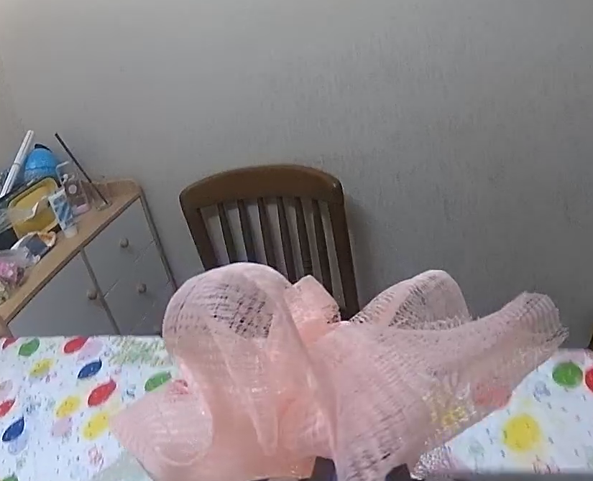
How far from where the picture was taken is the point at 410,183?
1227 millimetres

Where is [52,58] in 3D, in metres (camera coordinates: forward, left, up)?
(1.292, 0.663, 0.512)

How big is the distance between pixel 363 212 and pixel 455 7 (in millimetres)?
535

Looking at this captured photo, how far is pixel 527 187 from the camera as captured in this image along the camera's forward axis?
1.153m

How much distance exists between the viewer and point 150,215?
1440mm

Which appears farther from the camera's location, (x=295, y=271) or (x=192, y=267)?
(x=192, y=267)

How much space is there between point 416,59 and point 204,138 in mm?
539

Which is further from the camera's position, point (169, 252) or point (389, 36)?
point (169, 252)

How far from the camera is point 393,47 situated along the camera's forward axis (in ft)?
3.595

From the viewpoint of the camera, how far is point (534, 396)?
0.491 metres

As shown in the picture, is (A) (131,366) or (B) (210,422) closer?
(B) (210,422)

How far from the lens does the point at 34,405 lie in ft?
2.234

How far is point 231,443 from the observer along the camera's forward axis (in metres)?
0.129

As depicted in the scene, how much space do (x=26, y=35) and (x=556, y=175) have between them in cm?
140.8

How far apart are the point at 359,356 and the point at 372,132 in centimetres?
110.8

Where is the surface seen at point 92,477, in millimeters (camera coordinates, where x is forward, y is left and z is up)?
(533, 239, -255)

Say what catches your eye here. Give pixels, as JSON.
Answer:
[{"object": "pink mesh bath puff", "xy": [345, 375]}]

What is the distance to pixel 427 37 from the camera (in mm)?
1068
